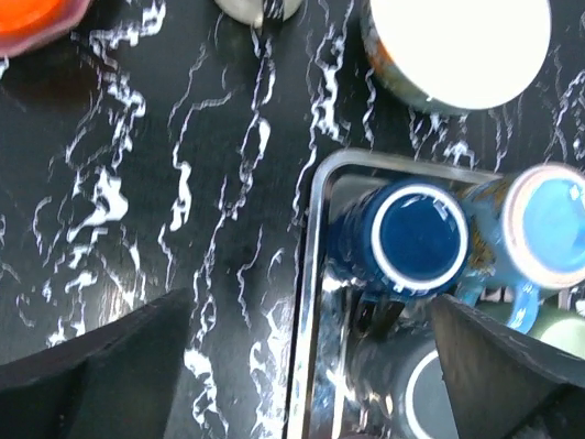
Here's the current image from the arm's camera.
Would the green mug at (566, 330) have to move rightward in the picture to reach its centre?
no
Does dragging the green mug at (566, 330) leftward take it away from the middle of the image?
no
